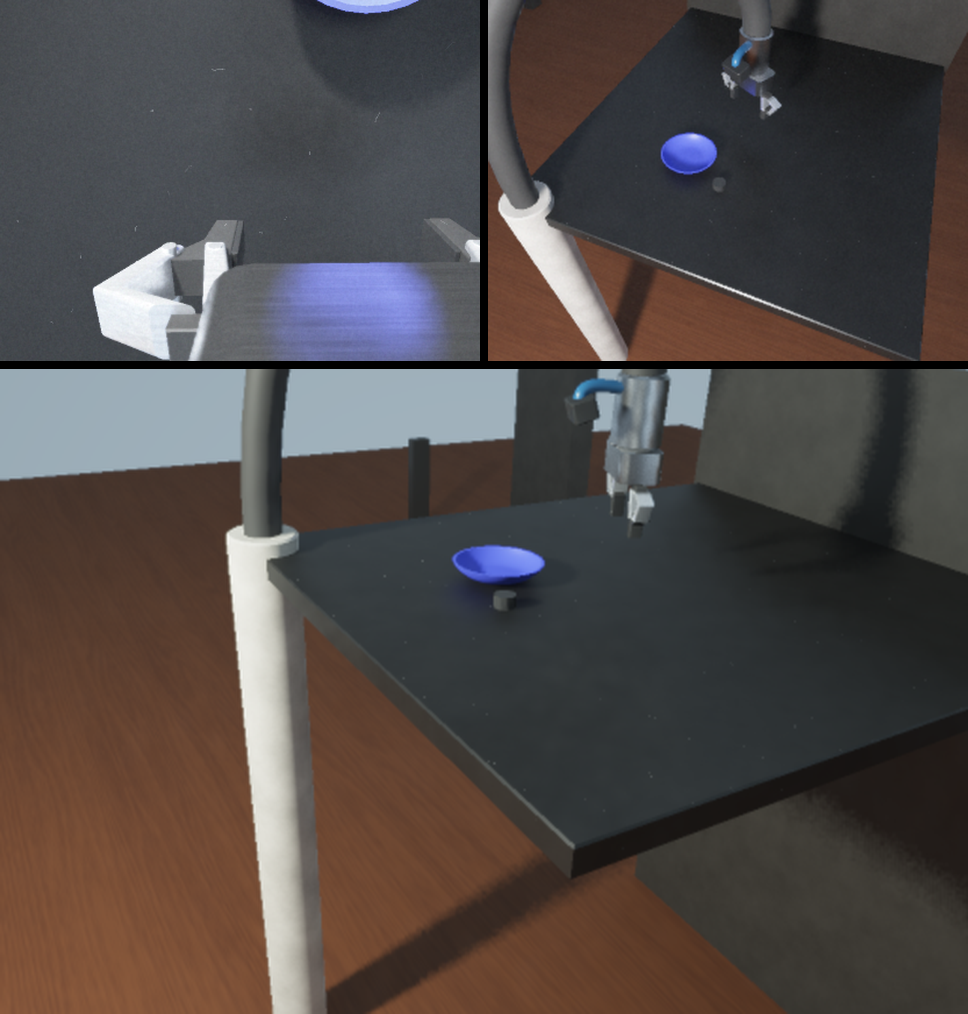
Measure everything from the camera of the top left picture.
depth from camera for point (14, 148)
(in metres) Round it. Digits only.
0.21
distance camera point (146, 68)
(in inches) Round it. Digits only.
8
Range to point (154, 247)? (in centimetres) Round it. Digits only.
23
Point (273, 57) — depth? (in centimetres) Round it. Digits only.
18
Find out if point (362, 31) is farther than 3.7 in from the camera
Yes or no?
yes
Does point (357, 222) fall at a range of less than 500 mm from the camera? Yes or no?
yes
